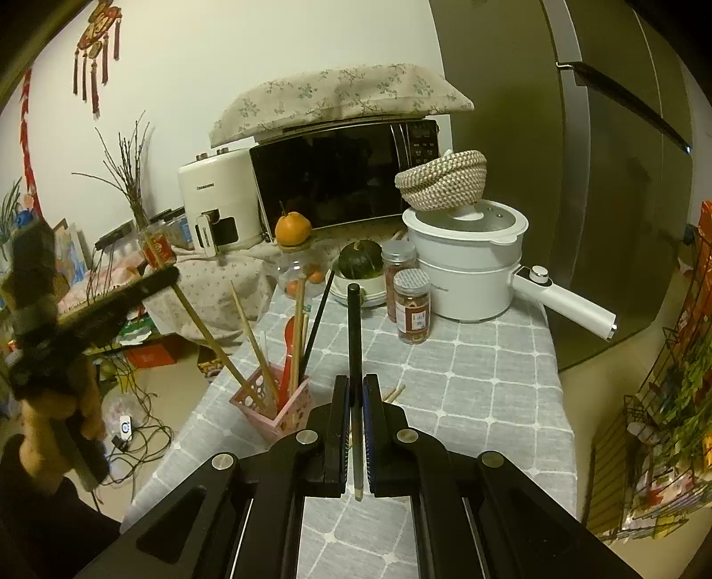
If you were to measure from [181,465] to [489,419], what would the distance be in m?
0.466

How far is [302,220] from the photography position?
551 millimetres

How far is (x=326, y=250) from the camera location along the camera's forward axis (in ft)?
2.146

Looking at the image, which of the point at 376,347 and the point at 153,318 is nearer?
the point at 376,347

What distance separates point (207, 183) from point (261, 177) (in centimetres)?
17.8

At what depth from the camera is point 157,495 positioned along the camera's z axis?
26.1cm

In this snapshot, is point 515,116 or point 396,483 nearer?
point 396,483

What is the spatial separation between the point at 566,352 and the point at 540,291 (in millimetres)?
439

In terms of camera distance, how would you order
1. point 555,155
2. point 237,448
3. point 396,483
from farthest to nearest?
point 555,155 → point 237,448 → point 396,483

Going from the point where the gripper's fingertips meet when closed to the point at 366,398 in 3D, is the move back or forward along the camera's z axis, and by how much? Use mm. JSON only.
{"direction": "back", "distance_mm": 25}

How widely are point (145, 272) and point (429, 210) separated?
90.3 cm

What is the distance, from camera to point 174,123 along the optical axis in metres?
0.649

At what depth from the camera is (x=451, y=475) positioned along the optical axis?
2.38 inches

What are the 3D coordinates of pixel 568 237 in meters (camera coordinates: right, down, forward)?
(0.434, -0.157, 0.428)

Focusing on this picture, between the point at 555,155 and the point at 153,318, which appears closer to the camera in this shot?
the point at 555,155

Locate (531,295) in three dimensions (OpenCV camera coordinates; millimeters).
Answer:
(291, -30, 393)

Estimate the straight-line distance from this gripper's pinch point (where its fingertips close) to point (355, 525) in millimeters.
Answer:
237

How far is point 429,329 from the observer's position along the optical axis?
1.545ft

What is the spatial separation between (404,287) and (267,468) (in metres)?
0.364

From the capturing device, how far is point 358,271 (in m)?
0.545

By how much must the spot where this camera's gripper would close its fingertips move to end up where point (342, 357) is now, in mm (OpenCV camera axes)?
(-28, 40, 339)

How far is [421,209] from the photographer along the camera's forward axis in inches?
17.96

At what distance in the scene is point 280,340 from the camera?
0.523 meters

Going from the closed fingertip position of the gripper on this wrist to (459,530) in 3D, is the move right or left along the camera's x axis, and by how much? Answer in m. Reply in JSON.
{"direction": "right", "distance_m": 0.021}

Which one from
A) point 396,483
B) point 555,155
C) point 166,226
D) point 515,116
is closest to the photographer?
point 396,483

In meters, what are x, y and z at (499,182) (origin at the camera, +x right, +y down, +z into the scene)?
(0.391, -0.360, 0.622)

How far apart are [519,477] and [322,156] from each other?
2.132 ft
